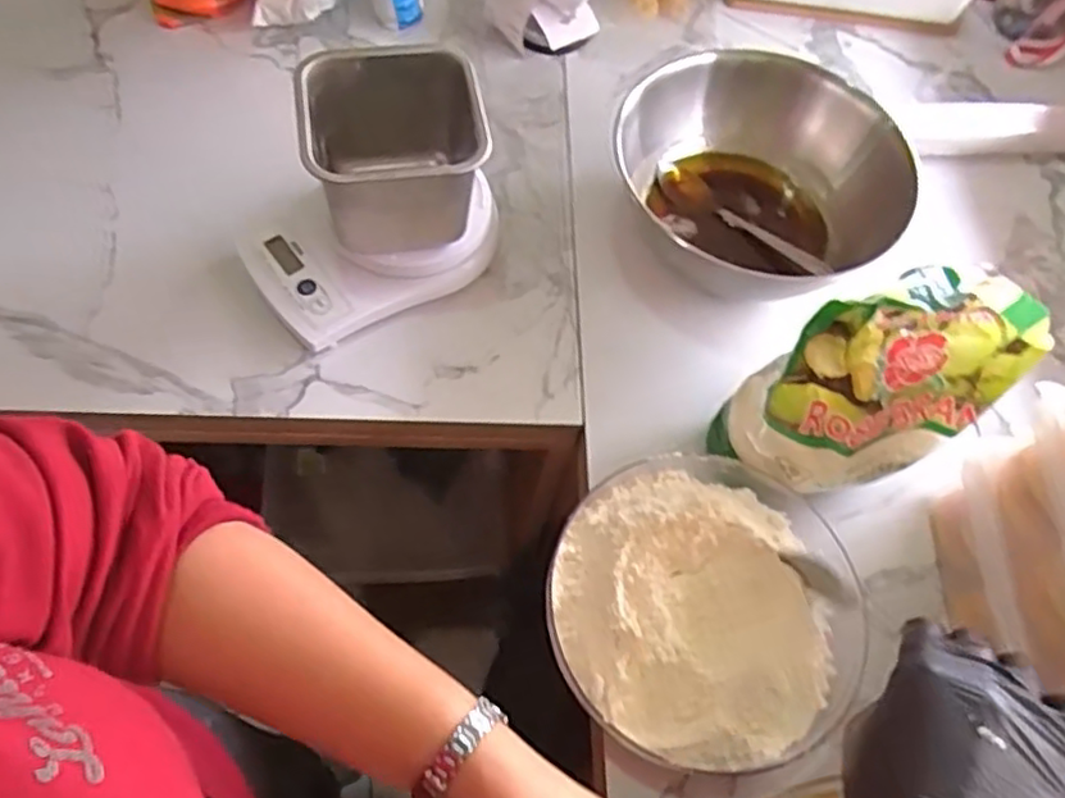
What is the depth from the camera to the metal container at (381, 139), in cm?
54.2
